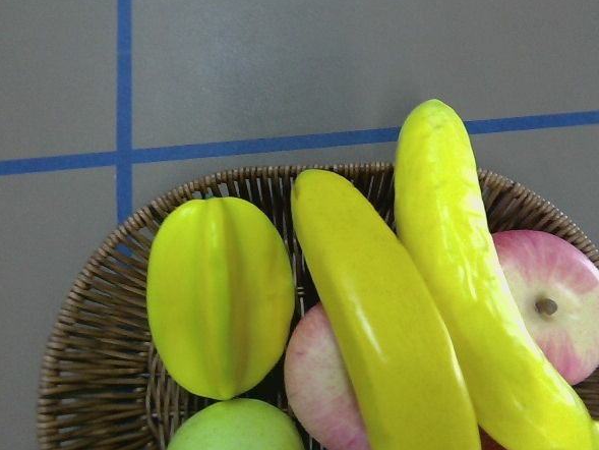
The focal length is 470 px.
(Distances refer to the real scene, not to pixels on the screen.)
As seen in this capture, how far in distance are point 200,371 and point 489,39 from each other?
0.995 ft

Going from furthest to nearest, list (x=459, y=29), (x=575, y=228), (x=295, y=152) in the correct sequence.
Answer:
(x=459, y=29), (x=295, y=152), (x=575, y=228)

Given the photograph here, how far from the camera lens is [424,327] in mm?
177

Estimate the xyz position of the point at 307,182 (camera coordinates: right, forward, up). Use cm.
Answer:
(0.4, 23.0, 2.1)

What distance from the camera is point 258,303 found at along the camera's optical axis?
0.23 meters

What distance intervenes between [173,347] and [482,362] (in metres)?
0.14

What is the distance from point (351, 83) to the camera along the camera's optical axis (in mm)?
331

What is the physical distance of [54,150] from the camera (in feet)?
1.02

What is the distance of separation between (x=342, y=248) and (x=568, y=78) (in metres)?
0.26

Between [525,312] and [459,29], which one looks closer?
[525,312]

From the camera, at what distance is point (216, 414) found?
0.748ft

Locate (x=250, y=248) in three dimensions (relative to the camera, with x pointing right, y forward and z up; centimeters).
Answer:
(-2.4, 23.5, -1.2)

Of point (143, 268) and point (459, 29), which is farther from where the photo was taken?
point (459, 29)

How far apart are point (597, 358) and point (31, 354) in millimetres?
306

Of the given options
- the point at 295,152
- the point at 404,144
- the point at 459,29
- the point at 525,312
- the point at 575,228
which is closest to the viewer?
the point at 525,312

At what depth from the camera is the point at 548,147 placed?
1.067 feet

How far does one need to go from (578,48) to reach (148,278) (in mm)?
342

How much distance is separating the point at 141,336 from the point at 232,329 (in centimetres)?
8.1

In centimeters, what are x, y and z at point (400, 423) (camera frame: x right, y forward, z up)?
(3.6, 16.8, -7.1)

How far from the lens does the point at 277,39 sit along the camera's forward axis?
337 mm

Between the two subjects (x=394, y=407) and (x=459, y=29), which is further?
(x=459, y=29)

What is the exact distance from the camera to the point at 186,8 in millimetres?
339

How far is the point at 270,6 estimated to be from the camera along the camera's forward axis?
34.3cm
